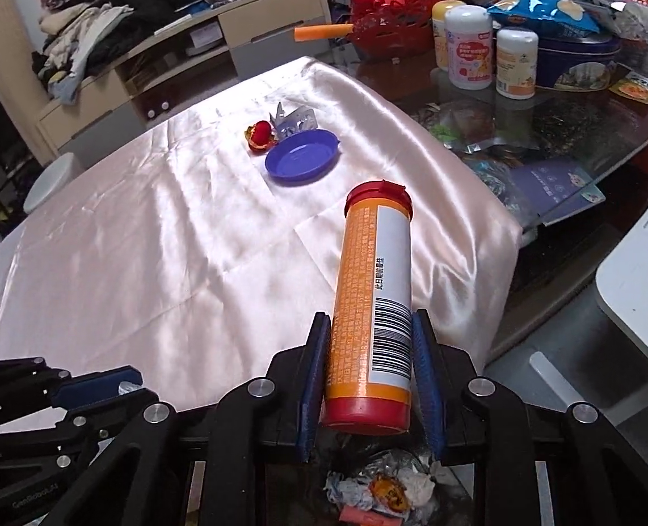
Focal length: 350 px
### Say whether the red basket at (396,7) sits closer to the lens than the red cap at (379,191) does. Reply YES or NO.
NO

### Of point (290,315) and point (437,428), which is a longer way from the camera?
point (290,315)

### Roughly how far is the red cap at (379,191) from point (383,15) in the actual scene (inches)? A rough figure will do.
16 in

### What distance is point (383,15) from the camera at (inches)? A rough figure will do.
15 in

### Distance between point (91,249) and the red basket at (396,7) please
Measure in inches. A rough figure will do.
20 in

